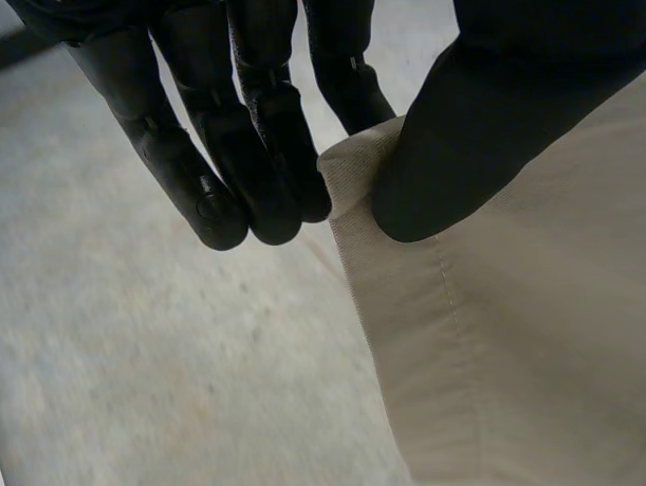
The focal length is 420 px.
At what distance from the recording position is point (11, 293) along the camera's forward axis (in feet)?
2.43

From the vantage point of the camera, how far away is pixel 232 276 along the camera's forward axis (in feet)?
2.34

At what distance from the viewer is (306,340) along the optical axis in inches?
25.36

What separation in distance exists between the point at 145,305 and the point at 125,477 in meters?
0.26

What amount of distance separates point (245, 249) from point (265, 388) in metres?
0.24

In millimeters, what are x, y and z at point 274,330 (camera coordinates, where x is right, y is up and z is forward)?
(-77, -139, 657)

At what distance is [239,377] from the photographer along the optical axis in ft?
2.05

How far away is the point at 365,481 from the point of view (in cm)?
53.8

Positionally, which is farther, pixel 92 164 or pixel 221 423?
pixel 92 164

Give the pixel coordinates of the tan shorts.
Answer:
(512, 351)

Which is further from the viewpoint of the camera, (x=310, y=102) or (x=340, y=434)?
(x=310, y=102)

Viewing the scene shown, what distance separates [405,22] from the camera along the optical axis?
1.03 m

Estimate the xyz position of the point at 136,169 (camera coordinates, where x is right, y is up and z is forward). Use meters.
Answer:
(-0.387, 0.152, 0.862)

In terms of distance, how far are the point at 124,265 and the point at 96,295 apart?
6.9 cm

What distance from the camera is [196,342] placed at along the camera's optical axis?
25.93 inches

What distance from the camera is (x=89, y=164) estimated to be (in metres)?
0.88

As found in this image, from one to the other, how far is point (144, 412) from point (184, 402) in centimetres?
6.2
